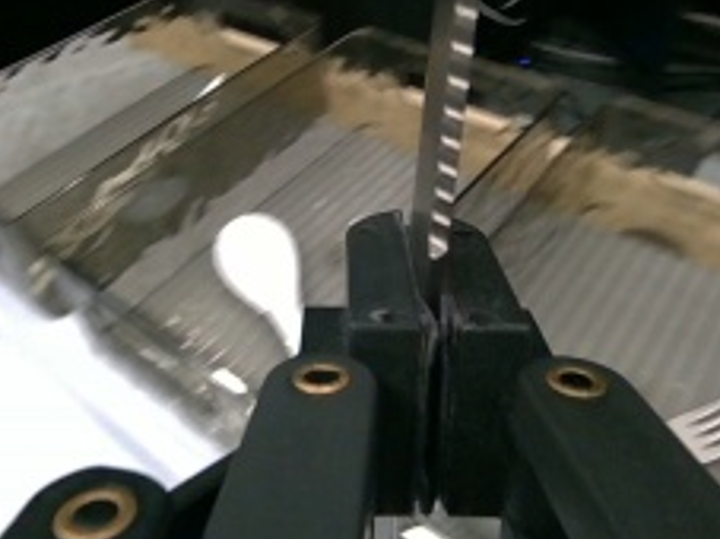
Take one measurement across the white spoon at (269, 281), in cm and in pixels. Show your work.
Actual span ≈ 3.8 cm
Endpoints: (247, 302), (296, 257)
Span in the image = sqrt((296 - 247)^2 + (302 - 257)^2) = 67 px
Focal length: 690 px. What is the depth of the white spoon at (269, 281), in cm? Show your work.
Depth = focal length * actual span / span in the image = 690 * 3.8 / 67 = 39.1 cm
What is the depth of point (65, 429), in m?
0.34
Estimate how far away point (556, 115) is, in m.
0.39
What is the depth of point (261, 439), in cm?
6.1
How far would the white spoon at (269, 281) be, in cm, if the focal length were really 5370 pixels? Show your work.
Depth = focal length * actual span / span in the image = 5370 * 3.8 / 67 = 304.6 cm
